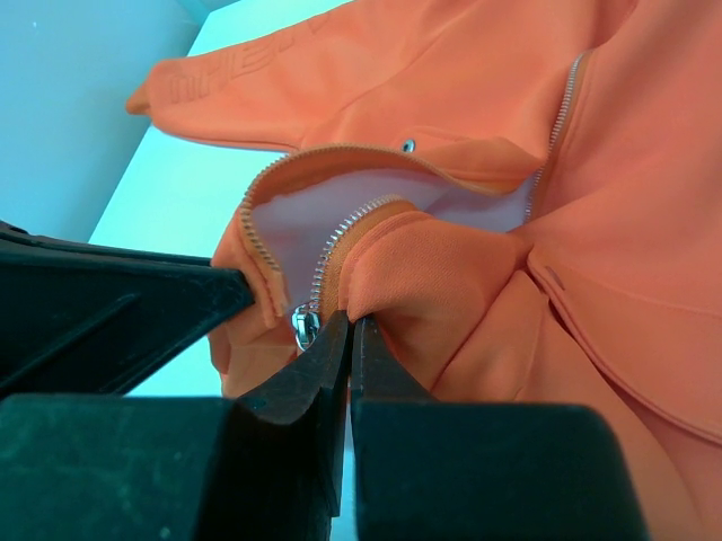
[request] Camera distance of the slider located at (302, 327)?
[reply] around 157 millimetres
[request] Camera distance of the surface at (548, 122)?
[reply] around 288 millimetres
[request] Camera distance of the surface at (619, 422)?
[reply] around 202 millimetres
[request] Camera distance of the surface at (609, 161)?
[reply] around 286 millimetres
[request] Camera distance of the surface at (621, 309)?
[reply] around 245 millimetres
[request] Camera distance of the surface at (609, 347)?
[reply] around 240 millimetres
